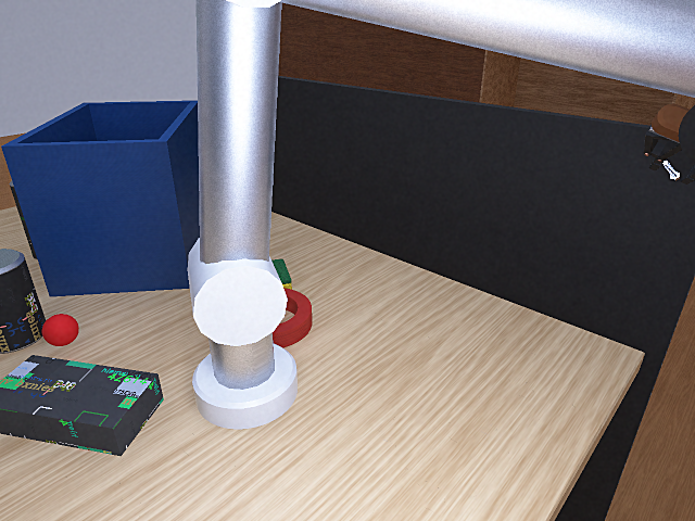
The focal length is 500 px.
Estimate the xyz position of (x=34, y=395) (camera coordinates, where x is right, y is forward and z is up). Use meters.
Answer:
(-0.307, 0.491, -0.133)

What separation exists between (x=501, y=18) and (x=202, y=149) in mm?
242

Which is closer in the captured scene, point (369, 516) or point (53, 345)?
point (369, 516)

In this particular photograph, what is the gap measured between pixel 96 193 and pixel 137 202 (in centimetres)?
5.2

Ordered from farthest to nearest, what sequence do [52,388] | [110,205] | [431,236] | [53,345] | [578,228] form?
[431,236], [578,228], [110,205], [53,345], [52,388]

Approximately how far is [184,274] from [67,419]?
30.0cm

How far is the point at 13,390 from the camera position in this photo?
49.8cm

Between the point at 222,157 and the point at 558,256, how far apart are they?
24.90 inches

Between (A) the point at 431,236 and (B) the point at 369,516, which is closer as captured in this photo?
(B) the point at 369,516

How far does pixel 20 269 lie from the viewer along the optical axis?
59.0 cm

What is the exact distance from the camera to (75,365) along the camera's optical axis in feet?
1.746

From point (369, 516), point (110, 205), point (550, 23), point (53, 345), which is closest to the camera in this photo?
point (550, 23)

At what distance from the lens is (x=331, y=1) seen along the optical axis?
0.349m

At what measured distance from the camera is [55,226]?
67.8 cm

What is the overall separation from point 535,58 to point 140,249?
569 mm

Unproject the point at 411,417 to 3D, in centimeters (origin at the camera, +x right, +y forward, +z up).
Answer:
(6.6, 51.6, -16.2)

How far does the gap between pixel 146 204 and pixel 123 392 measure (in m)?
0.282

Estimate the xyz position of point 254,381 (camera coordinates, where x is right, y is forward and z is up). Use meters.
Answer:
(-0.093, 0.503, -0.122)

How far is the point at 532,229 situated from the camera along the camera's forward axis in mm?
849

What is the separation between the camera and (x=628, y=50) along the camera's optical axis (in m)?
0.323

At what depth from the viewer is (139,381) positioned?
509 millimetres

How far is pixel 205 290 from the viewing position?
42.6 cm
